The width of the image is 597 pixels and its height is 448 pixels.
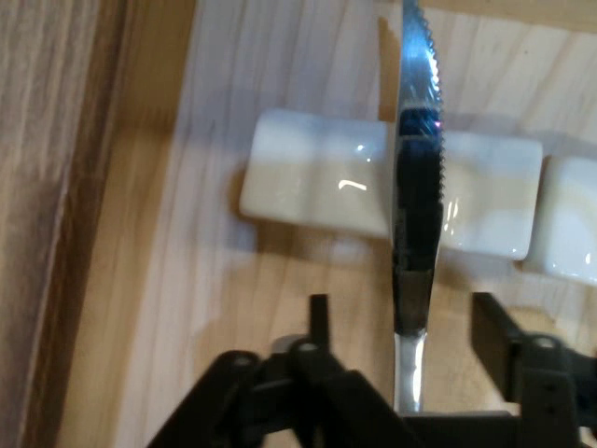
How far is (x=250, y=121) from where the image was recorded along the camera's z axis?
0.776ft

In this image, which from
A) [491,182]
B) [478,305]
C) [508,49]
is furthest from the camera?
[508,49]

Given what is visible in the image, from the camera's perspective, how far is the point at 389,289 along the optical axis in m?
0.230

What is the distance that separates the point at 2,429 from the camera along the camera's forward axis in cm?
13.7

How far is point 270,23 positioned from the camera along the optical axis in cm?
23.5

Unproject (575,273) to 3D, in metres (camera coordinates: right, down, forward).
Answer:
(0.098, 0.018, 0.202)

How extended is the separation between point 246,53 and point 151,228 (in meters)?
0.084

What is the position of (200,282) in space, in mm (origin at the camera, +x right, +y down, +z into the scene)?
(-42, 25, 240)

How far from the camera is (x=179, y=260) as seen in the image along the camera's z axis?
24.2 cm

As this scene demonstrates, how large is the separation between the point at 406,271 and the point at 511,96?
85 millimetres

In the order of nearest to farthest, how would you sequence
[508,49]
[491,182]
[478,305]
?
[478,305]
[491,182]
[508,49]

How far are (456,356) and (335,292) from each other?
54mm

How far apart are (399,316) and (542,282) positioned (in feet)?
0.195

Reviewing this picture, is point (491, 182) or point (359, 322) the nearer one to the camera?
point (491, 182)

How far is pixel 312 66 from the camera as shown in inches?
9.17

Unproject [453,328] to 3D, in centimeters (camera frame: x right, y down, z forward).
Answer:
(6.2, 4.2, 22.8)

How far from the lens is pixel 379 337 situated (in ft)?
0.757

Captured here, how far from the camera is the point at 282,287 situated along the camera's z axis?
0.236 metres

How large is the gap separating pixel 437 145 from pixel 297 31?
0.279 feet

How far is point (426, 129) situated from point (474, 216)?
40 millimetres

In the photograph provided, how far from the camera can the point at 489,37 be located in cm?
22.7

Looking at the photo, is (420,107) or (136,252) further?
(136,252)

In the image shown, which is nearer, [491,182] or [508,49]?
[491,182]
